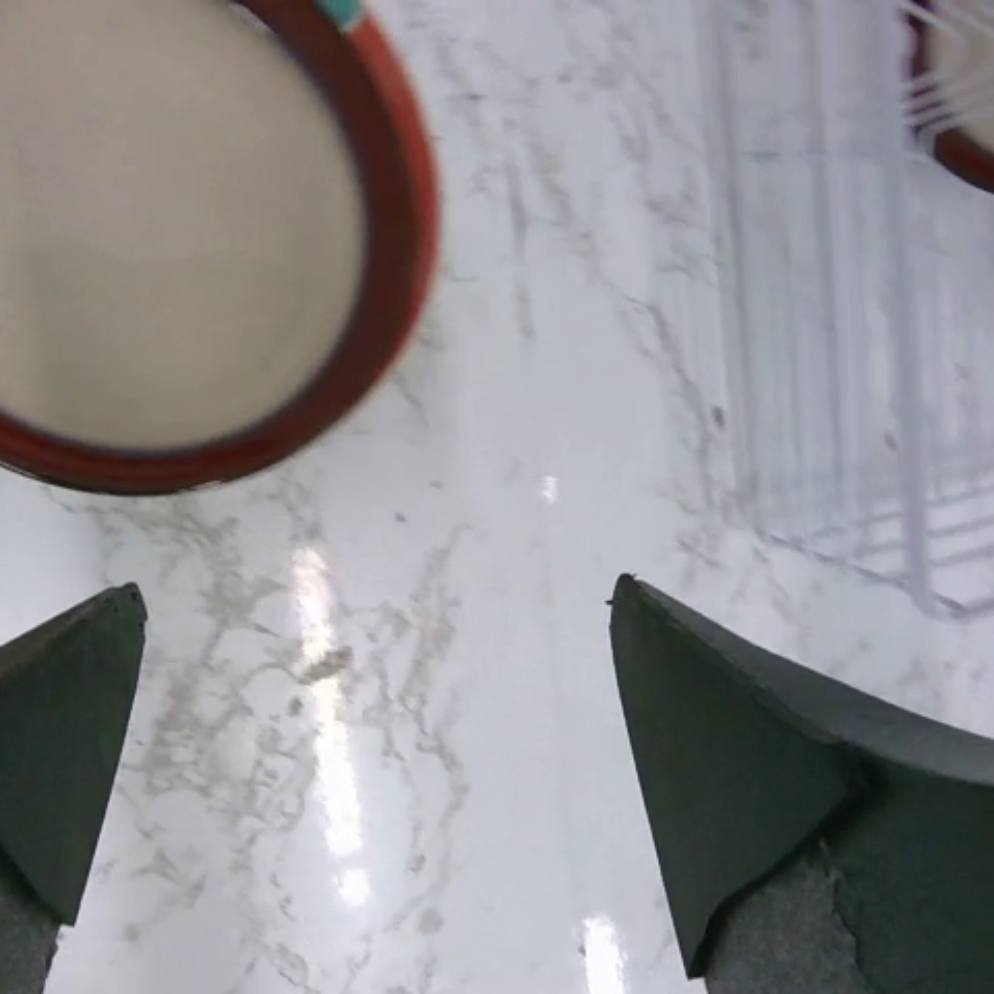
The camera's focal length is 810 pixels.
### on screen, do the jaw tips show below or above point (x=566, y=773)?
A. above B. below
A

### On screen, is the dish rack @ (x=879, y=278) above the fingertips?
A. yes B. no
A

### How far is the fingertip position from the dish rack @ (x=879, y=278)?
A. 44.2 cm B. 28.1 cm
A

